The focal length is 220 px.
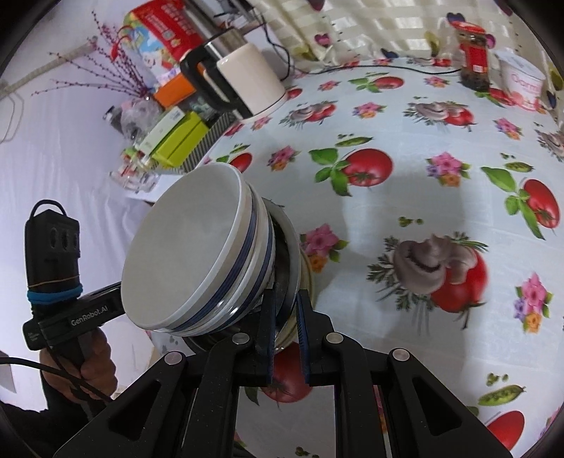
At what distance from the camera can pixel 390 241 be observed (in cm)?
19.1

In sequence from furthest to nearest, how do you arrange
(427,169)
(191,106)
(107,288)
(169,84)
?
1. (191,106)
2. (169,84)
3. (427,169)
4. (107,288)

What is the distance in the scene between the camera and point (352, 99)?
0.325 meters

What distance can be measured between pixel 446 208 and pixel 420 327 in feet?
0.395

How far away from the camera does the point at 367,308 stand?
0.176m

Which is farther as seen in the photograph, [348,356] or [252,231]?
[252,231]

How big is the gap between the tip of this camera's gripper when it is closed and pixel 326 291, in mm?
87

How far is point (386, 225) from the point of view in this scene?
0.201m

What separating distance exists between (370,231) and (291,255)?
11.7 centimetres

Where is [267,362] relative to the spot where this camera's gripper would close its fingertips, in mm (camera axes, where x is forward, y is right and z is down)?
(-62, -6, 6)

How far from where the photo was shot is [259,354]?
70mm

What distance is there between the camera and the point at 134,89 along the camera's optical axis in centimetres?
57.5

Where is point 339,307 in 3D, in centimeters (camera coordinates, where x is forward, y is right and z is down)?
(19.0, 5.4, 6.2)

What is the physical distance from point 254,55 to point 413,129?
14.21 inches

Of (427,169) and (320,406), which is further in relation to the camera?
(427,169)

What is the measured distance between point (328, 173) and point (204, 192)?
0.579 ft

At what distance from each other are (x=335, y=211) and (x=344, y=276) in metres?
0.078

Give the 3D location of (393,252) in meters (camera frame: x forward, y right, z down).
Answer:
(0.186, 0.106, 0.012)

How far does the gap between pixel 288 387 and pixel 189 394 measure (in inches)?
5.99

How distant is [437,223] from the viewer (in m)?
0.172

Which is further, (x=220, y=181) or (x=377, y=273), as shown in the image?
(x=377, y=273)

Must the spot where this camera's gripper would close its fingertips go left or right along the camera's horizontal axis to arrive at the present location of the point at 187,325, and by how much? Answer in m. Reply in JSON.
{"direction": "left", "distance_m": 0.045}

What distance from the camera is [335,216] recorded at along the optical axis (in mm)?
236

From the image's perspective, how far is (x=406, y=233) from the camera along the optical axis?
0.186 metres

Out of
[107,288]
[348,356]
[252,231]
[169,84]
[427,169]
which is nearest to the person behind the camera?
[348,356]

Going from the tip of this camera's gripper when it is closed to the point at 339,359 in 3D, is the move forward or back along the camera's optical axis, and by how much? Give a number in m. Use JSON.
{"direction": "back", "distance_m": 0.065}

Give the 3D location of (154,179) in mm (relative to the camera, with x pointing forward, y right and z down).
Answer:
(640, -439, -209)
